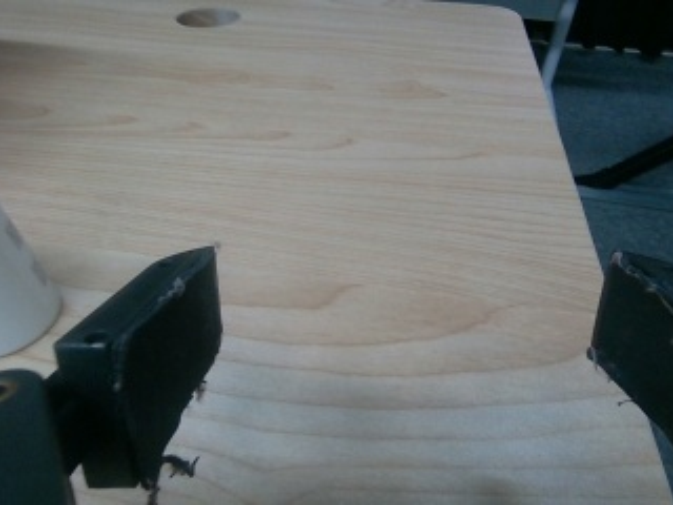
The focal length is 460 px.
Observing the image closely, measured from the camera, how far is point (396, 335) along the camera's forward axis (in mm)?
147

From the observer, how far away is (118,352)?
0.210 ft

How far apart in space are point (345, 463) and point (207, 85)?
23.6cm

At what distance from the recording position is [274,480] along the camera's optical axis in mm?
115

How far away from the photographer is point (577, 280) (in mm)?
163

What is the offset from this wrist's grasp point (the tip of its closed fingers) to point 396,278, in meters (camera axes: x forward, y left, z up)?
(0.053, -0.007, -0.001)

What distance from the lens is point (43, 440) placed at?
54mm

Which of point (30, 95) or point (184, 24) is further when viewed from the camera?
point (184, 24)

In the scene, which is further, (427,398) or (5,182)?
(5,182)

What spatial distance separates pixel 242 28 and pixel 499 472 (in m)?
0.342

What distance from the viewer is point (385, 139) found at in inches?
9.20

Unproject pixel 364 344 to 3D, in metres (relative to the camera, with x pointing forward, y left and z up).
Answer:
(0.144, -0.009, -0.029)

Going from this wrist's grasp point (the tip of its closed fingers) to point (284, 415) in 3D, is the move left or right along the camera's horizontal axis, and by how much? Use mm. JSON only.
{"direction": "left", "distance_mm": 29}

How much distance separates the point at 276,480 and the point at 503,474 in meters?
0.058

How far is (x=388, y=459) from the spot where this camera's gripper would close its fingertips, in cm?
4.6

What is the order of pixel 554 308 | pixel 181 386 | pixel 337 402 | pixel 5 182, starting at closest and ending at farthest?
pixel 181 386 < pixel 337 402 < pixel 554 308 < pixel 5 182

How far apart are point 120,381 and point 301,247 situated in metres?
0.115

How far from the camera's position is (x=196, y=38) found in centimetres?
32.9

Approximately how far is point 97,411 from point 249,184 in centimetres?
15.1

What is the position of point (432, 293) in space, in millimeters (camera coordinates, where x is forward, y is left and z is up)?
(159, -34, -14)

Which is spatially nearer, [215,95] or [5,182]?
[5,182]

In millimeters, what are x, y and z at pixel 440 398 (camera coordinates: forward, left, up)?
(130, -30, -42)

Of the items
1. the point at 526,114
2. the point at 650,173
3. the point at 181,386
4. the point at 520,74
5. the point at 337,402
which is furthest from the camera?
the point at 650,173

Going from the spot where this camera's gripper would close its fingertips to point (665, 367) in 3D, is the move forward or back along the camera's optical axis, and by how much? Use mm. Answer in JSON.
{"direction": "back", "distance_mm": 40}

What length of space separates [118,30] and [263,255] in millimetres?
268

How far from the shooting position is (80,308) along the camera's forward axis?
0.156m

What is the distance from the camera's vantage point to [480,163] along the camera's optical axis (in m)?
0.219
